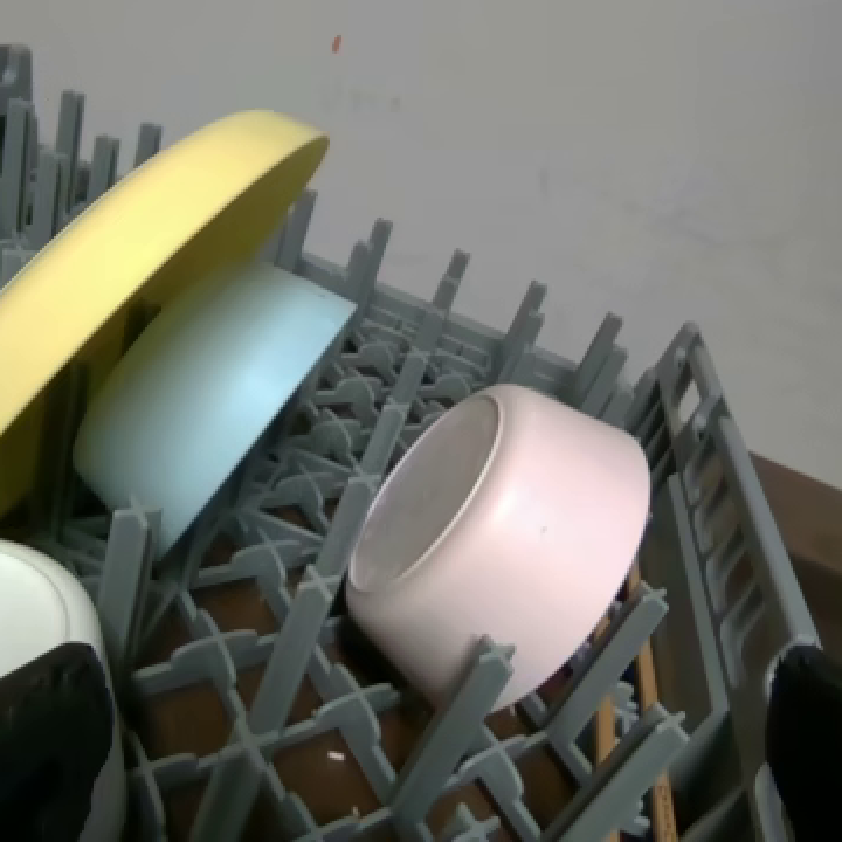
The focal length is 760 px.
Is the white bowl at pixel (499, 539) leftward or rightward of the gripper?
right

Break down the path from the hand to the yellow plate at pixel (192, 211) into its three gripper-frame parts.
left: 54 millimetres, then up: 39 millimetres, then forward: 107 millimetres

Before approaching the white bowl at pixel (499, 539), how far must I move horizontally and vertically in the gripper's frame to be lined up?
right: 21 millimetres, then down: 57 millimetres

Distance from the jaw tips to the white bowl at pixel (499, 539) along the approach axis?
approx. 115 millimetres

